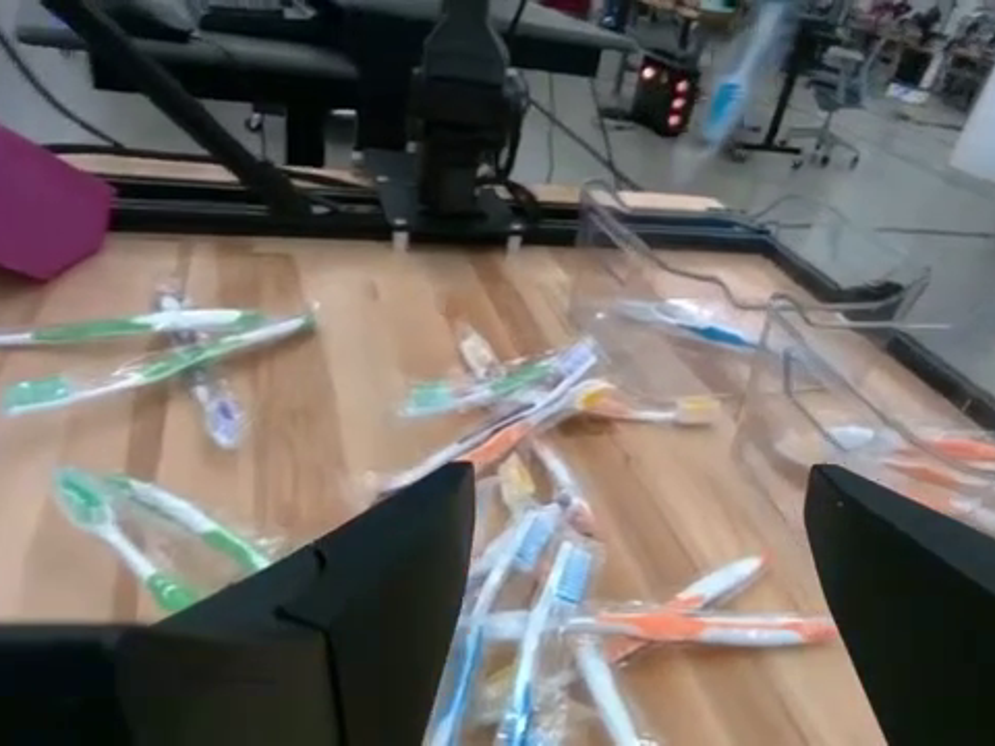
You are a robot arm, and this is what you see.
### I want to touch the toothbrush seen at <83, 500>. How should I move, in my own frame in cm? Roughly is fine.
21 left, 9 down, 14 forward

